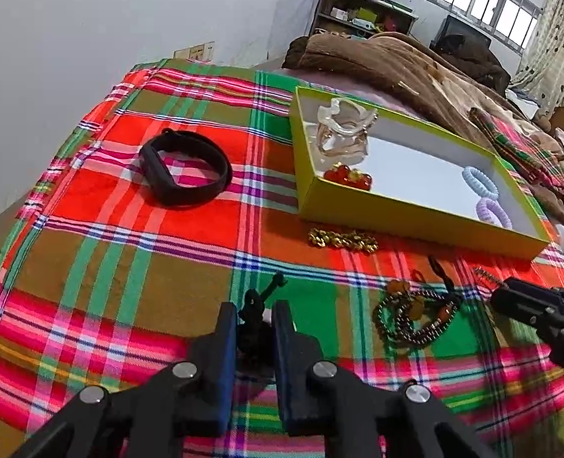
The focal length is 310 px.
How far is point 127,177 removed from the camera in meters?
0.179

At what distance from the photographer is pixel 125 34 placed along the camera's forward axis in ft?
2.207

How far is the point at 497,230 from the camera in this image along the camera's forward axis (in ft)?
0.674

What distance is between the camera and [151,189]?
177 millimetres

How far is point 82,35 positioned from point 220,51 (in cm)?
73.5

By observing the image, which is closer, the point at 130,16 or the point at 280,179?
the point at 280,179

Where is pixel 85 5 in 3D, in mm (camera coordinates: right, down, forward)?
(-468, -565, 483)

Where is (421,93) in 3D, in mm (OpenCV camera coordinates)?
(270, -254, 495)

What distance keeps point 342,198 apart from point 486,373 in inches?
5.97

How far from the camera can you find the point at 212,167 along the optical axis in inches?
8.12

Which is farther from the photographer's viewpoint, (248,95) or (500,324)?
(248,95)

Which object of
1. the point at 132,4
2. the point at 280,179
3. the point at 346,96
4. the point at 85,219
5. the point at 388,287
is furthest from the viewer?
the point at 132,4

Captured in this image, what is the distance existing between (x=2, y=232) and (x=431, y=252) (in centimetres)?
94.1

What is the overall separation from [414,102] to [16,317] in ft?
1.837

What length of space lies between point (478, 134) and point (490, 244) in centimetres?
56.1

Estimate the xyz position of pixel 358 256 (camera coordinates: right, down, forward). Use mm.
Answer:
(49, 17, 189)

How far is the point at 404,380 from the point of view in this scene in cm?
13.9

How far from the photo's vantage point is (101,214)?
0.506 feet

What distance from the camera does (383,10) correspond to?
5.840 ft

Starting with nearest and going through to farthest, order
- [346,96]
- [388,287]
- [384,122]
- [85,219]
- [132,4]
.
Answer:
1. [85,219]
2. [388,287]
3. [384,122]
4. [346,96]
5. [132,4]

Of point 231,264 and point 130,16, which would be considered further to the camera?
point 130,16

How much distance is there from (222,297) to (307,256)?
57 millimetres

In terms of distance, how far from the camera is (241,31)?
122.2cm
